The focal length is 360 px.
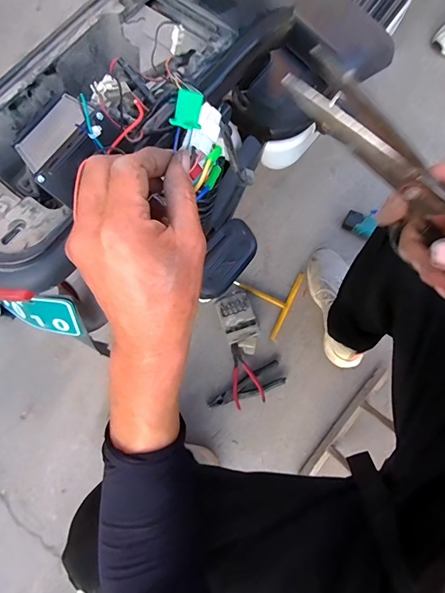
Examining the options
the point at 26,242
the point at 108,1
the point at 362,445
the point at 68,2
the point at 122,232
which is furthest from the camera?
the point at 68,2

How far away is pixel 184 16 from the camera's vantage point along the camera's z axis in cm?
37.0

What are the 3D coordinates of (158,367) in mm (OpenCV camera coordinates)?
(-42, 47, 236)

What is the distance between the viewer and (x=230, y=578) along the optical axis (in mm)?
348

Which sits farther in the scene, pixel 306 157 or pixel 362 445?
pixel 306 157

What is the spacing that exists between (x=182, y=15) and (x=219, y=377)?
68.0cm

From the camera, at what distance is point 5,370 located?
2.880 feet

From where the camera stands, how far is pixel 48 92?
353 millimetres

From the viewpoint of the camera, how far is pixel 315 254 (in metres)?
0.86

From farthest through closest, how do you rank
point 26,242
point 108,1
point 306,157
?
point 306,157 → point 108,1 → point 26,242

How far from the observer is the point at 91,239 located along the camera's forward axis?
0.20 metres

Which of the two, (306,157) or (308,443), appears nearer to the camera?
(308,443)

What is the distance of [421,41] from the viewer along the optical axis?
3.124 feet

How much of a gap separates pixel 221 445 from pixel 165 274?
0.69 metres

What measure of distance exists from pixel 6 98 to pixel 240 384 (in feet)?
2.21

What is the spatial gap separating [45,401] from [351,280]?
2.489 feet

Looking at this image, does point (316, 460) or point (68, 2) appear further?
point (68, 2)

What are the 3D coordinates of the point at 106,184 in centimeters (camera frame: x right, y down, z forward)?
(-6.9, -6.6, 21.2)

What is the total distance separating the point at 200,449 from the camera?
2.563 feet

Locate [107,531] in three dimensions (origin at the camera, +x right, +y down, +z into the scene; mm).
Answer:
(-81, 167, 253)

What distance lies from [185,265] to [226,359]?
648 mm

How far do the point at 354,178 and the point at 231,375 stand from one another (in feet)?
1.90

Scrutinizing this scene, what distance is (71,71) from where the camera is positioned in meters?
0.36
